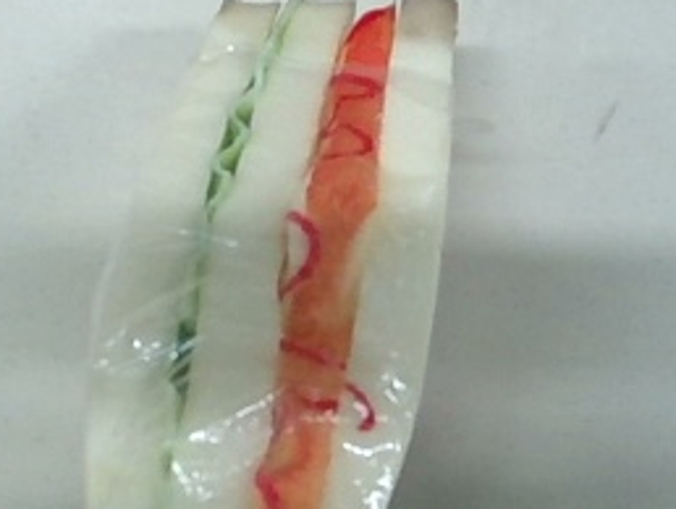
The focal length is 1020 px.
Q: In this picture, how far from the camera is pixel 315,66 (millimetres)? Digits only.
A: 160
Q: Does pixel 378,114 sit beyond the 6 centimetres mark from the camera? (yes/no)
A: Yes
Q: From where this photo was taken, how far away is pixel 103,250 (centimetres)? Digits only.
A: 23.4
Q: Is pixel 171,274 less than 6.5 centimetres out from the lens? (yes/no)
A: No
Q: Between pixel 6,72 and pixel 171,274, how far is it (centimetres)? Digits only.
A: 11.1
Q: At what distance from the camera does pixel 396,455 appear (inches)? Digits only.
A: 5.2
